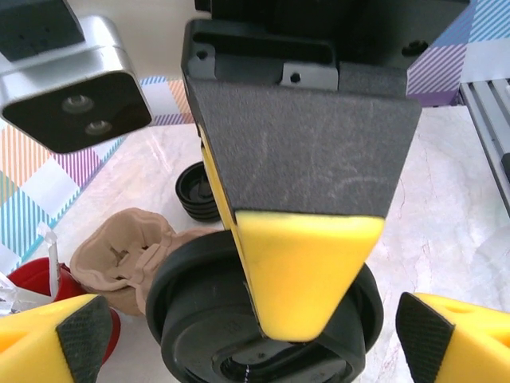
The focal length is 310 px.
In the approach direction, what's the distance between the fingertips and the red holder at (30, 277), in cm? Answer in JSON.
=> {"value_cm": 21.0}
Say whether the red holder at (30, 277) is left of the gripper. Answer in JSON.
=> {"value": true}
